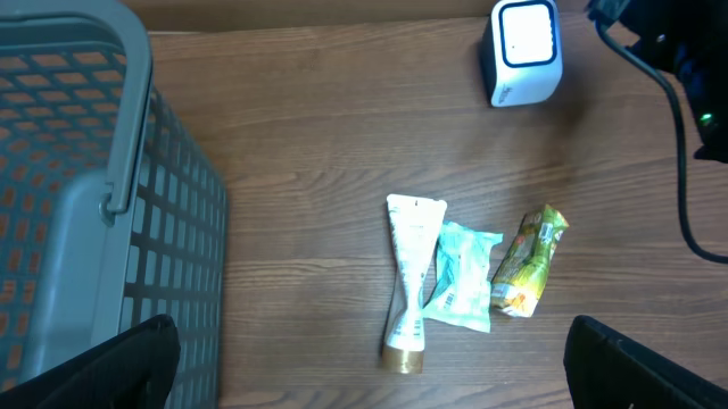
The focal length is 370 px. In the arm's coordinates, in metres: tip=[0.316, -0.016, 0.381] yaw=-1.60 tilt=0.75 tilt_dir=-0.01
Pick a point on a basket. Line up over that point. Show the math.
Basket: pixel (115, 198)
Spot straight below the gripper: (369, 321)
Gap right in the image ~ -0.154 m
Gap up in the image ~ 0.073 m
Image right, in the arm's axes = (cos(yaw), sin(yaw)) = (cos(-1.60), sin(-1.60)) = (-0.029, -1.000)
Image up, in the arm's axes = (-sin(yaw), cos(yaw)) = (1.000, -0.029)
Move = gap right * image right + gap up * image up = -0.154 * (-0.029, -1.000) + 0.073 * (1.000, -0.029) = (0.077, 0.152) m
New position = tip + move = (0.316, -0.016) + (0.077, 0.152) = (0.393, 0.136) m
Length of the move = sqrt(0.077**2 + 0.152**2) = 0.170 m
Lined up to begin with (within 0.02 m)? 0.170 >= 0.02, so no
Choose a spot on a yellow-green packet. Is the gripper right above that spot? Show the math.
Yellow-green packet: pixel (521, 274)
Spot straight below the gripper: (369, 321)
Gap right in the image ~ 0.174 m
Gap up in the image ~ 0.054 m
Image right, in the arm's axes = (cos(yaw), sin(yaw)) = (cos(-1.60), sin(-1.60)) = (-0.029, -1.000)
Image up, in the arm's axes = (-sin(yaw), cos(yaw)) = (1.000, -0.029)
Move = gap right * image right + gap up * image up = 0.174 * (-0.029, -1.000) + 0.054 * (1.000, -0.029) = (0.049, -0.176) m
New position = tip + move = (0.316, -0.016) + (0.049, -0.176) = (0.365, -0.192) m
Length of the move = sqrt(0.049**2 + (-0.176)**2) = 0.183 m
Lined up (within 0.02 m)? 0.183 >= 0.02, so no
